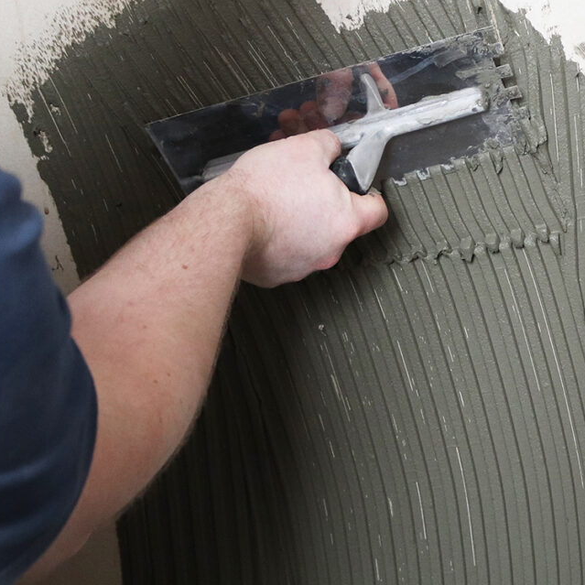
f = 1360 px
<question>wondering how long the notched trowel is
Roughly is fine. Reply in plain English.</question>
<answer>At its longest, the notched trowel measures roughly 11 in.</answer>
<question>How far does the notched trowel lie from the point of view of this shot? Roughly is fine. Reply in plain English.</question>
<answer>The range from the camera to the notched trowel is 40 in.</answer>
